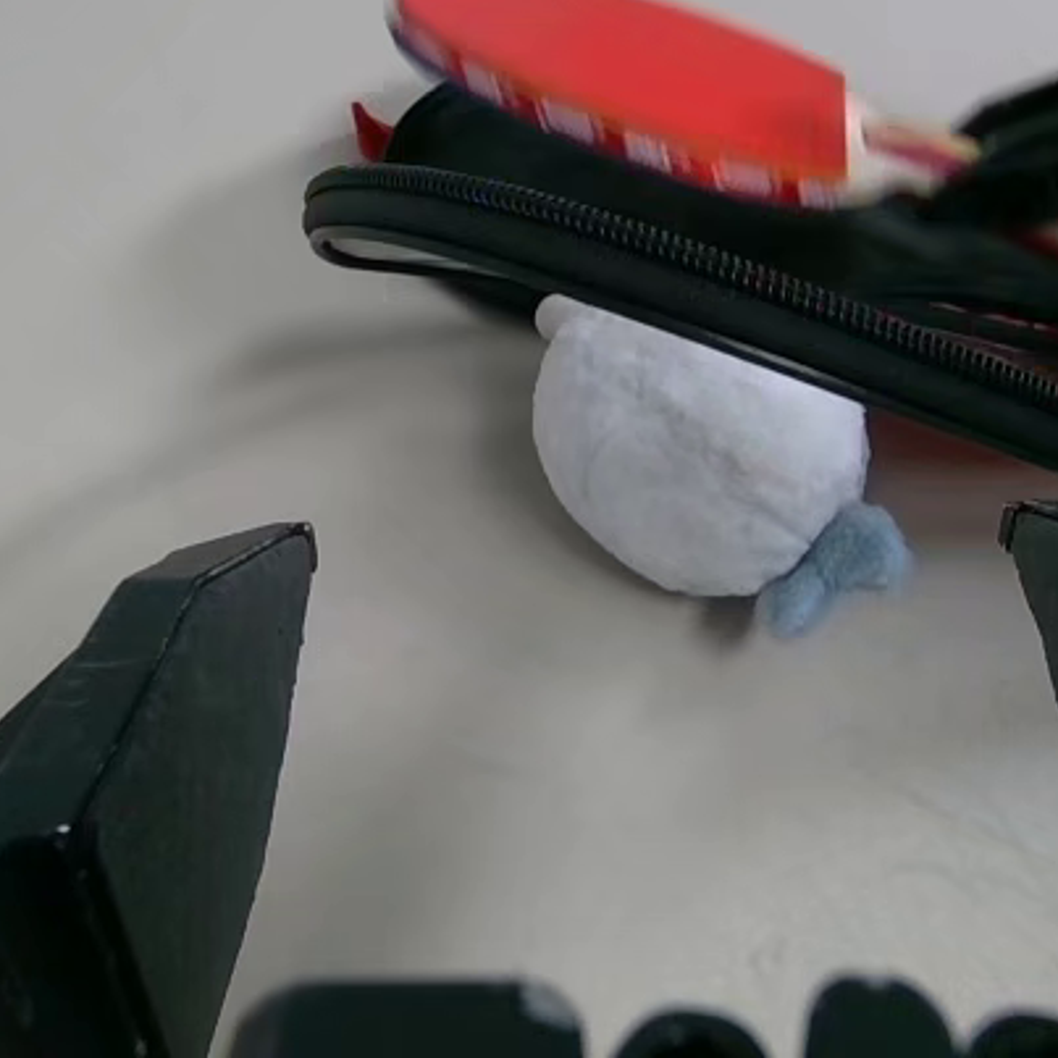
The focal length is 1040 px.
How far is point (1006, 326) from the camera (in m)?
0.27
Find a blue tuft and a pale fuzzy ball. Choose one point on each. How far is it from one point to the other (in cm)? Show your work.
Blue tuft: at (857, 552), depth ≈ 18.9 cm
Pale fuzzy ball: at (699, 465), depth ≈ 19.1 cm
Gap across the image ≈ 3.3 cm
Depth gap = 19.1 − 18.9 = 0.2 cm
Total distance = √(gap across the image² + depth gap²) = √(3.3² + 0.2²) = 3.3 cm
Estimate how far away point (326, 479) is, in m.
0.24
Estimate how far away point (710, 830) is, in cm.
19.1
